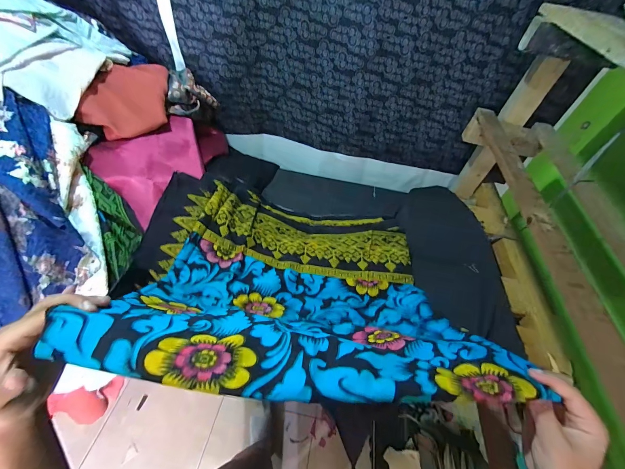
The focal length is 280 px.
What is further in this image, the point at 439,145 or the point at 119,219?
the point at 439,145

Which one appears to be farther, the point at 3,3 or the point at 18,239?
the point at 3,3

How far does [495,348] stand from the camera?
0.322 metres

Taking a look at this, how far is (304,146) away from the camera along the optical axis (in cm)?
99.5

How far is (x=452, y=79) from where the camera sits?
2.422ft

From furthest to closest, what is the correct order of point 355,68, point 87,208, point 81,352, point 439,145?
point 439,145 → point 355,68 → point 87,208 → point 81,352

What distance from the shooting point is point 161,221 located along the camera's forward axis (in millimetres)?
537

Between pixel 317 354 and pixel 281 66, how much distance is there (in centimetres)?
79.8

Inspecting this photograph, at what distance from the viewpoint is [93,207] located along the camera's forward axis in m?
0.506

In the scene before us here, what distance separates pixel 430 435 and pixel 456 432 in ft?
0.198

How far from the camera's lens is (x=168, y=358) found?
9.40 inches

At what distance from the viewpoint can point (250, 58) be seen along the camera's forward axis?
30.82 inches

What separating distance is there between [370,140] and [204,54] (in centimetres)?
53.7

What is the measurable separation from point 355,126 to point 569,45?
49.4 centimetres

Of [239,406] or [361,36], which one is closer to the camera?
[361,36]

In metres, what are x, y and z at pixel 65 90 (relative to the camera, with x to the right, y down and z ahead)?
(-0.475, -0.276, 0.532)

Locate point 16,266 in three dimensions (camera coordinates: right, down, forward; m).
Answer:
(-0.471, 0.051, 0.441)

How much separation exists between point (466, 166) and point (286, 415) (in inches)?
46.97

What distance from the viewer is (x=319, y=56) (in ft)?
2.429

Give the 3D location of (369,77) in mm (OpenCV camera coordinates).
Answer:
(155, -429, 756)

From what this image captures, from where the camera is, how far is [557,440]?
0.851 ft

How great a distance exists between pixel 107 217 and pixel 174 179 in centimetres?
13.8

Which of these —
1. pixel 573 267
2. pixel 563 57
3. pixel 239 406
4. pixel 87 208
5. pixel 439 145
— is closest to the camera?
pixel 573 267
